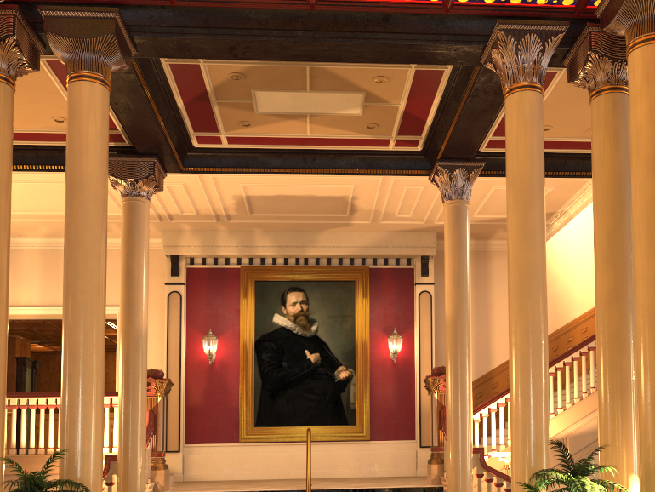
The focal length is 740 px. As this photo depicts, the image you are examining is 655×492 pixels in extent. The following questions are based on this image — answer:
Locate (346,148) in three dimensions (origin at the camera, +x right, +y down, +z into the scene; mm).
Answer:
(244, -1287, 10575)

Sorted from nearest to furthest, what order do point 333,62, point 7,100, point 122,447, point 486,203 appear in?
1. point 7,100
2. point 333,62
3. point 122,447
4. point 486,203

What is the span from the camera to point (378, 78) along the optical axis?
28.9ft

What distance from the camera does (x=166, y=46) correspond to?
7.58 metres

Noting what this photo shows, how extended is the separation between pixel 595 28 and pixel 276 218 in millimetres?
7787

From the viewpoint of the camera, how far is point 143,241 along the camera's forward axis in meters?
9.98

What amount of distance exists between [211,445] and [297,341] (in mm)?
2597

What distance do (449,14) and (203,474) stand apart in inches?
381

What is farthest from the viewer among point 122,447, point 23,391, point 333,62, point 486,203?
point 23,391

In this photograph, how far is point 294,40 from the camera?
7.46m

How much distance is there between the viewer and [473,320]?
14986 millimetres

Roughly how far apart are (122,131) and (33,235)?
19.4ft

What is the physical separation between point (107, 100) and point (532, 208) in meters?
3.93

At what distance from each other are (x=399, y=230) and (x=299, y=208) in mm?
2288

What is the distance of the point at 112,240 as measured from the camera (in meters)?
15.2

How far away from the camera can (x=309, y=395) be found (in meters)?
14.3

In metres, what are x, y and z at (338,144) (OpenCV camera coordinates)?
(0.13, -1.33, 10.50)

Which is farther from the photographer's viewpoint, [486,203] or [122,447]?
[486,203]

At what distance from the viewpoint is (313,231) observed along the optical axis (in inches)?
581

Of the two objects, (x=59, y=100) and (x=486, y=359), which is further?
(x=486, y=359)

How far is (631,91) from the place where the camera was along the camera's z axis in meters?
6.37

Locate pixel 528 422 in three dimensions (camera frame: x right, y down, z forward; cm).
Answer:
(179, 153, 628)

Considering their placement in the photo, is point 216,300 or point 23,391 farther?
point 23,391
